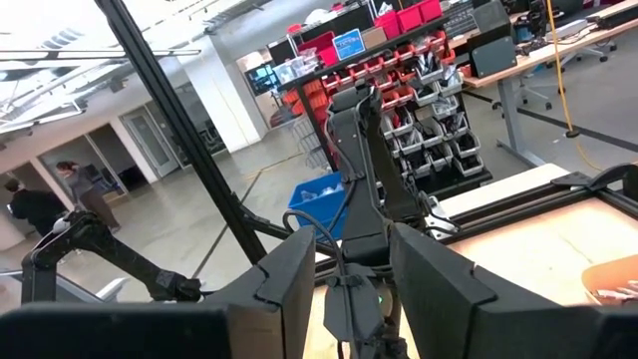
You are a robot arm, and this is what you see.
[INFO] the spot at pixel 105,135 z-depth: 5.35 m
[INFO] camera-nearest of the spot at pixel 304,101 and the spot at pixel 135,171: the spot at pixel 304,101
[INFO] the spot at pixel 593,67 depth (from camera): 3.62 m
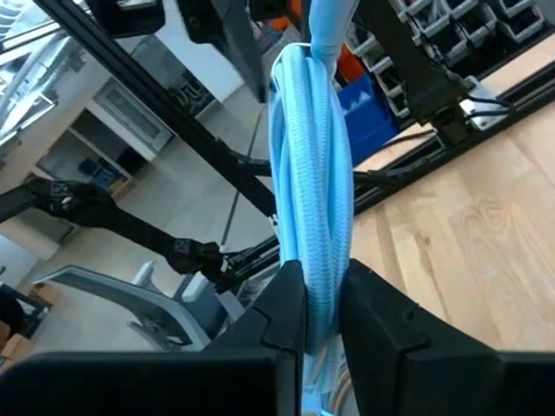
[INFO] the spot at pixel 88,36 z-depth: 0.58 m
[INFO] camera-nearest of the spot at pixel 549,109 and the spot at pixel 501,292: the spot at pixel 501,292
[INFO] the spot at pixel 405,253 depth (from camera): 0.60 m
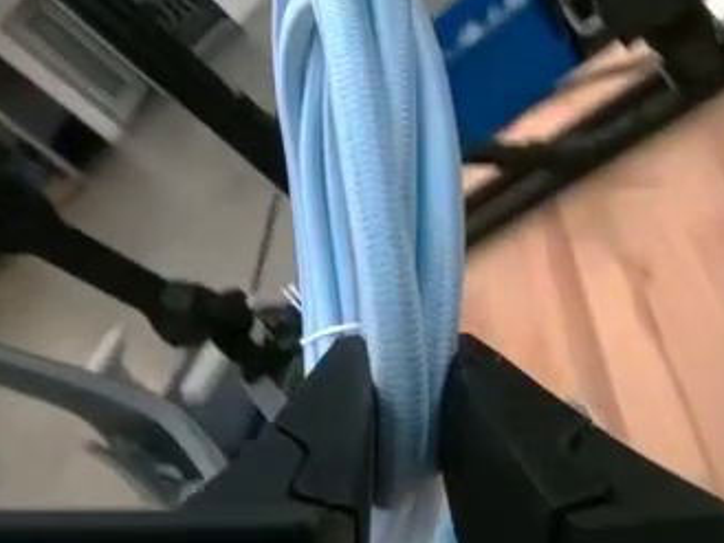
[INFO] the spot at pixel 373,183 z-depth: 0.10 m
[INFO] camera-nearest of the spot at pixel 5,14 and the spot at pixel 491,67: the spot at pixel 491,67
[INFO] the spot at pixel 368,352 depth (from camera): 0.10 m
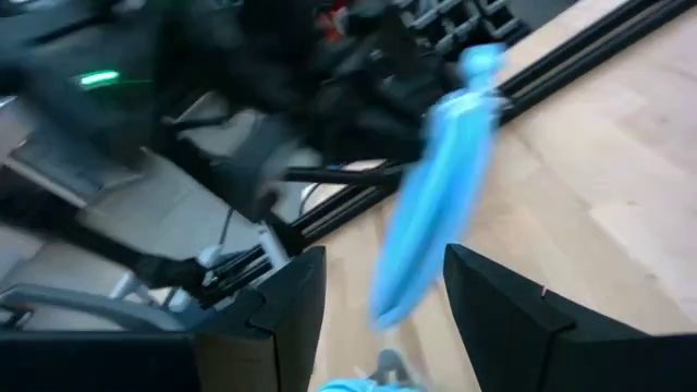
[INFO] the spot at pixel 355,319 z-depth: 0.50 m
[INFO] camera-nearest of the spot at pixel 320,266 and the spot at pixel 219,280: the spot at pixel 320,266
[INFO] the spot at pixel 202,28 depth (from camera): 0.20 m
